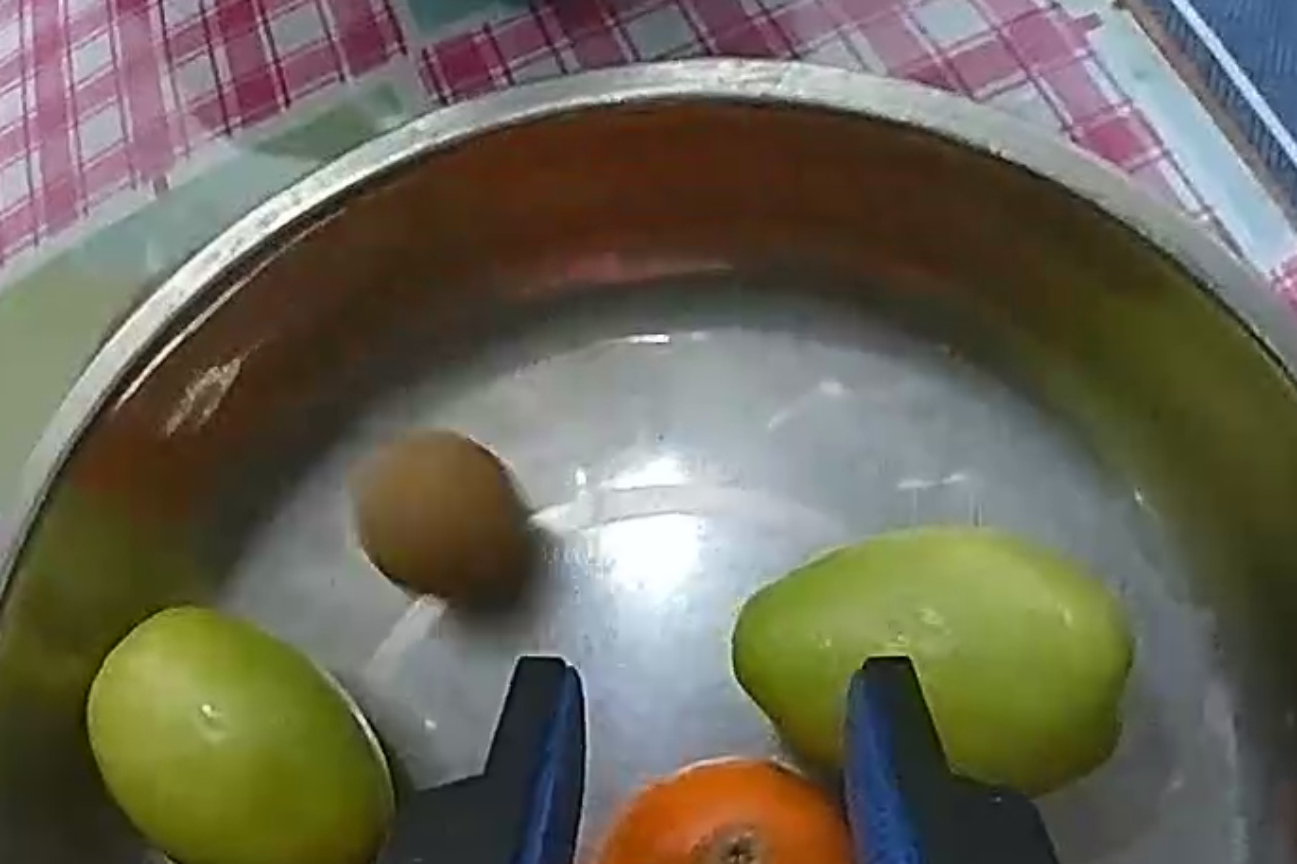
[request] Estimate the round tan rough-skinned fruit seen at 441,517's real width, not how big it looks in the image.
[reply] The width across the round tan rough-skinned fruit seen at 441,517 works out to 3.1 cm.
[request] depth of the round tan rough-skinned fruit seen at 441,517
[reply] From the viewpoint of this photo, the round tan rough-skinned fruit seen at 441,517 is 17.5 cm away.
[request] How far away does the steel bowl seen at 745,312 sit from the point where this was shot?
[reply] Along the camera's viewing axis, the steel bowl seen at 745,312 is 19.4 cm out.
